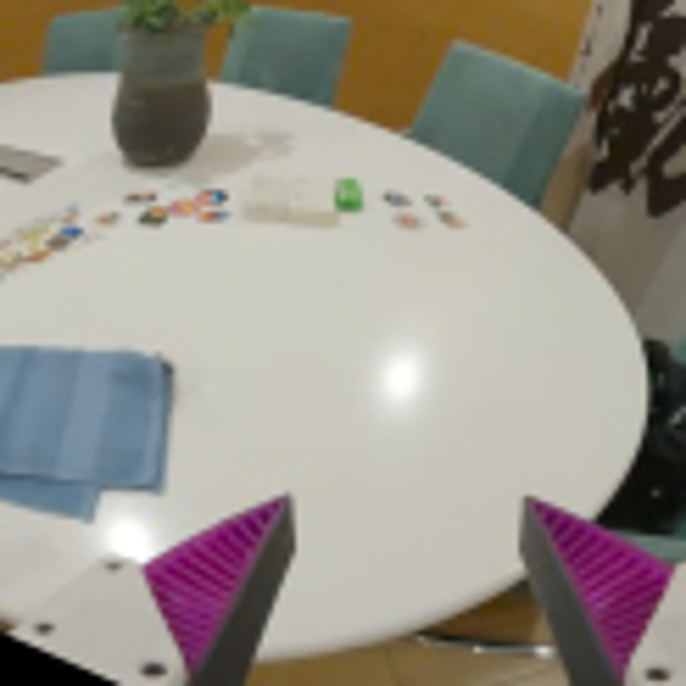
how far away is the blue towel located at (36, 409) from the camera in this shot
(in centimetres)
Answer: roughly 44.1 centimetres
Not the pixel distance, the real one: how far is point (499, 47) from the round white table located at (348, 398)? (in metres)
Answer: roughly 2.455 metres
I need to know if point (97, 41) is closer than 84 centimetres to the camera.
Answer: no
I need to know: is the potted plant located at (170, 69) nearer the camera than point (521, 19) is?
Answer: yes
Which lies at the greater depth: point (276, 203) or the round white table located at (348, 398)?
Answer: point (276, 203)
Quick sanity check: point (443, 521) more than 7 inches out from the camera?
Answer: yes
